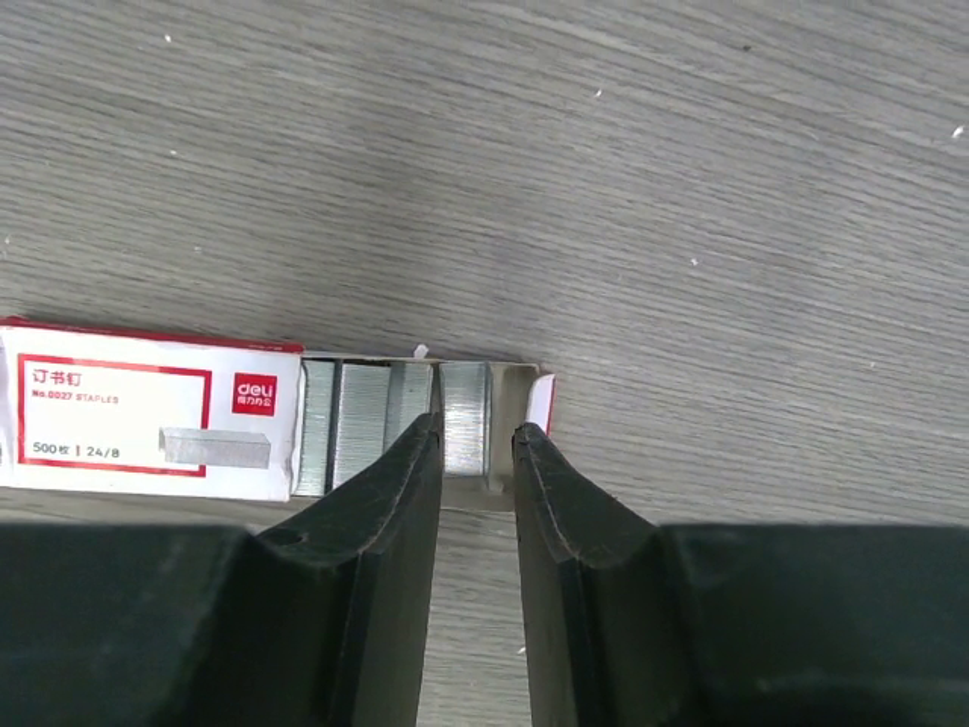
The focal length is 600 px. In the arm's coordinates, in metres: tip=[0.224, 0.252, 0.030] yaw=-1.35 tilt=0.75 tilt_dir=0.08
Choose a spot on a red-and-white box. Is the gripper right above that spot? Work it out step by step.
Red-and-white box: at (109, 409)
Spot straight below the gripper: (474, 432)
Error right in the image ≈ -0.088 m
Error up in the image ≈ 0.007 m
Image right, in the arm's axes = (cos(yaw), sin(yaw)) = (cos(-1.35), sin(-1.35)) = (0.219, -0.976)
Image up, in the arm's axes = (-sin(yaw), cos(yaw)) = (0.976, 0.219)
Move = error right * image right + error up * image up = -0.088 * (0.219, -0.976) + 0.007 * (0.976, 0.219) = (-0.012, 0.087) m
Target = tip + move = (0.224, 0.252) + (-0.012, 0.087) = (0.212, 0.339) m
Length of the move = sqrt((-0.012)^2 + 0.087^2) = 0.088 m
Lined up (within 0.02 m)? 0.088 >= 0.02, so no
